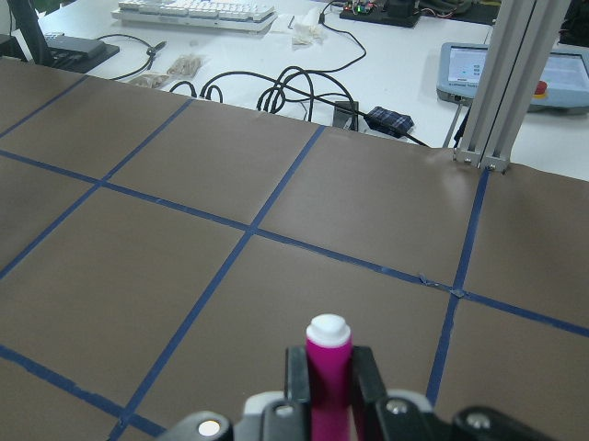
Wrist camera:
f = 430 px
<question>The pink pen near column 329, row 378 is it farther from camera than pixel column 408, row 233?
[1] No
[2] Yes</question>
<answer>1</answer>
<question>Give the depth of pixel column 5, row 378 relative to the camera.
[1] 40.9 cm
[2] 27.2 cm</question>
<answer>1</answer>
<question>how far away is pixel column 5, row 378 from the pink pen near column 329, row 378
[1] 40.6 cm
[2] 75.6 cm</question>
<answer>1</answer>
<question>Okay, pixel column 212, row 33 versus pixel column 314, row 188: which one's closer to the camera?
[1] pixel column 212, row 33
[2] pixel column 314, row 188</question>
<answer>2</answer>
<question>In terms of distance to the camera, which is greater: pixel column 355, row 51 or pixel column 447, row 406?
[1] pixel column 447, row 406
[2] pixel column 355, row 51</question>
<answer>2</answer>
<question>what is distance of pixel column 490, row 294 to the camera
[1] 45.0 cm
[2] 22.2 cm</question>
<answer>1</answer>
